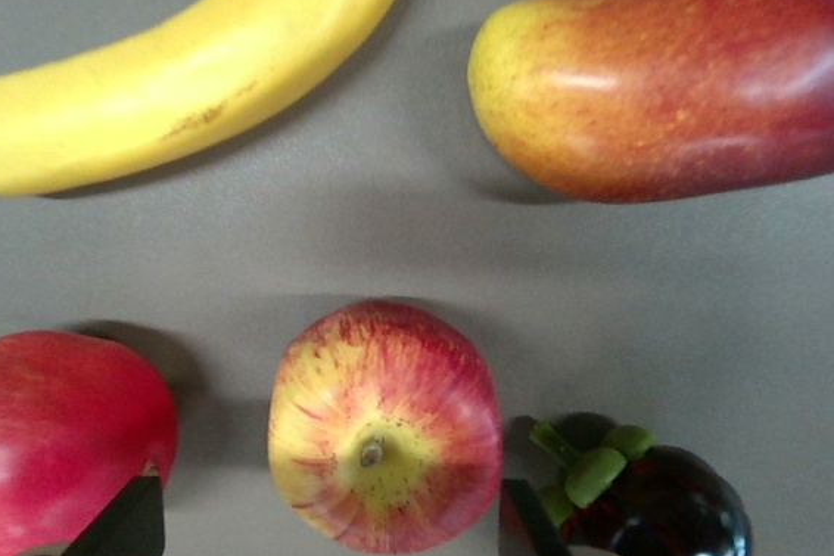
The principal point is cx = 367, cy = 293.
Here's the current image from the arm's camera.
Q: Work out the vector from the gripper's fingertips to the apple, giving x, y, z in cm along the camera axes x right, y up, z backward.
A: (1.5, 2.7, 1.2)
